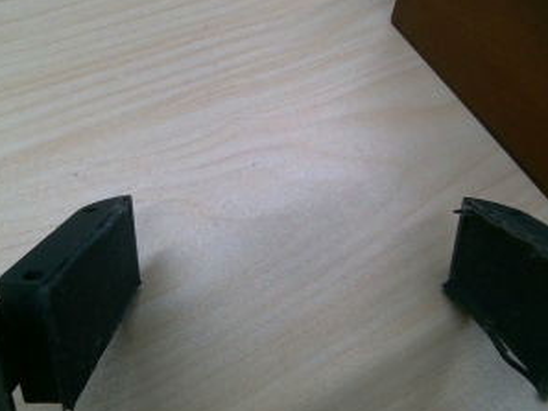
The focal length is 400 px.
**Check whether the distance from the camera to the spot at [218, 268] exceeds 2.6 inches. Write 1 for yes and 0 for no.**
1

**What's the distance from my viewpoint to the spot at [100, 262], in inches?**
Somewhere near 2.9 inches.

**Which would the camera see as farther away: the spot at [499, 404] or the spot at [255, 52]?**
The spot at [255, 52], by depth.

**Estimate depth: the spot at [513, 96]. Measure in inches.**
About 4.3 inches.

**The spot at [440, 198] — depth, in inches?**
Maybe 4.4 inches.

